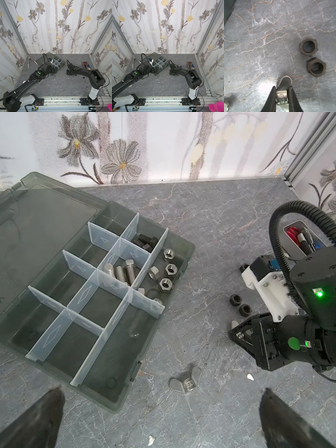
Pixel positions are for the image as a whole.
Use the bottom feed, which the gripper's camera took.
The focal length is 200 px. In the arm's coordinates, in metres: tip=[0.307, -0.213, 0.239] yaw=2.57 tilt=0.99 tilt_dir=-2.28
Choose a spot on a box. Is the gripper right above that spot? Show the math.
Box: pixel (125, 387)
Going straight down, the gripper lands at: (127, 402)
Offset right in the picture ≈ -0.006 m
Offset up in the picture ≈ 0.016 m
Picture right, in the arm's axes = (cos(yaw), sin(yaw)) = (cos(2.57), sin(2.57)) = (-0.841, 0.541)
Picture up, in the arm's axes = (-sin(yaw), cos(yaw)) = (-0.541, -0.841)
Move = offset right × picture right + offset up × picture up = -0.006 × (-0.841, 0.541) + 0.016 × (-0.541, -0.841) = (-0.004, -0.017) m
Target = tip + move = (0.307, -0.213) + (-0.004, -0.017) = (0.303, -0.230) m
Length of the move = √((-0.004)² + (-0.017)²) = 0.017 m
Lined up (within 0.02 m)? 0.017 < 0.02, so yes
